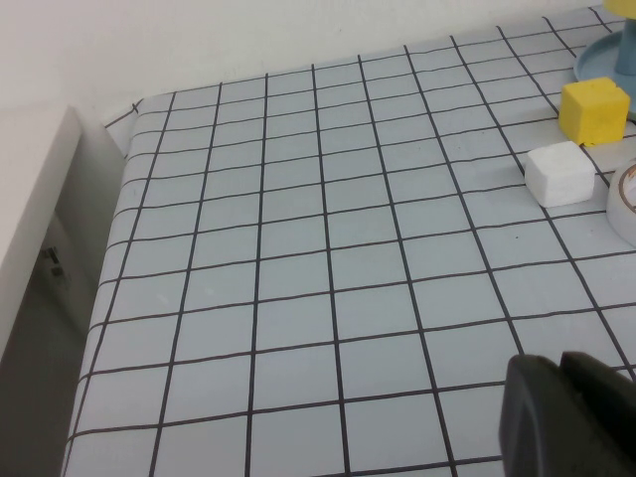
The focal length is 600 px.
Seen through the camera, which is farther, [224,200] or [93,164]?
[93,164]

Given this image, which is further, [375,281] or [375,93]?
[375,93]

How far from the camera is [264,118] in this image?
0.548 meters

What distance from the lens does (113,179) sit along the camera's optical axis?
67.2cm

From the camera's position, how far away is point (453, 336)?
0.319 metres

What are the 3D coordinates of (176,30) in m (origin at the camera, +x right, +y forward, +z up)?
(-0.138, 0.585, 0.206)

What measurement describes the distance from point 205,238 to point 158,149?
0.151 m

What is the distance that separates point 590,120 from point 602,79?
0.127 ft

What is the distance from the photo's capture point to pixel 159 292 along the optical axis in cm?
37.8

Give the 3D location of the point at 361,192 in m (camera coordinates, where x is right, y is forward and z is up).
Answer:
(0.030, 0.434, 0.038)

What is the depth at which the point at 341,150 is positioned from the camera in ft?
1.588

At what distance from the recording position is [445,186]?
426mm

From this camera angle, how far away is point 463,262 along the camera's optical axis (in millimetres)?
362

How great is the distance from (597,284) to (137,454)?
0.256 m

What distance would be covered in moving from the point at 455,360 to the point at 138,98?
1.492ft

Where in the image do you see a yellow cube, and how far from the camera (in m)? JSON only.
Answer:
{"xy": [593, 110], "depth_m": 0.424}

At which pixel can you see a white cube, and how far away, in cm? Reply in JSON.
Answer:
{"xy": [558, 174], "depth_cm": 38.3}

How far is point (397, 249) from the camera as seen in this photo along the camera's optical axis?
379 mm

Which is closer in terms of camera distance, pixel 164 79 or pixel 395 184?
pixel 395 184

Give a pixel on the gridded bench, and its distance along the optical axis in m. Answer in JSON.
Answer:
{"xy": [299, 279], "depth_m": 0.369}
